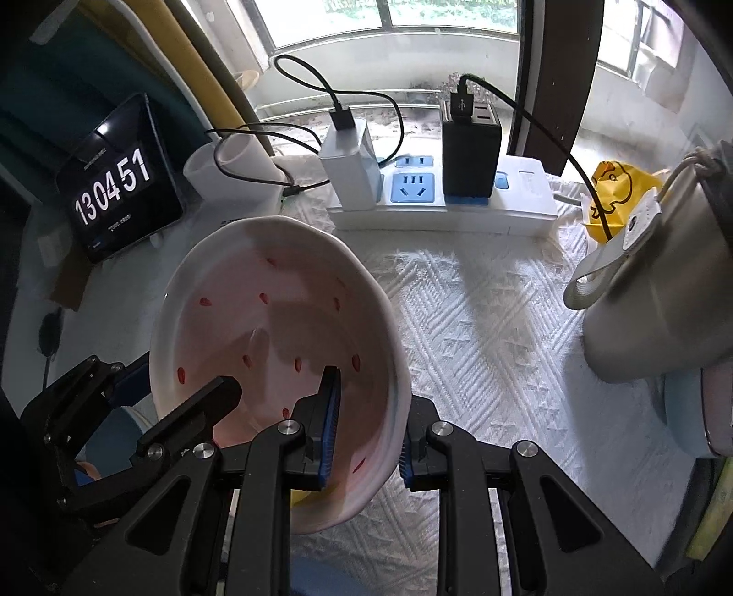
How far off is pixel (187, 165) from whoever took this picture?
About 23 centimetres
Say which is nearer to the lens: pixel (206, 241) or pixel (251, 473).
Pixel (251, 473)
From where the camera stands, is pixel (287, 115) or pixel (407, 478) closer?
Pixel (407, 478)
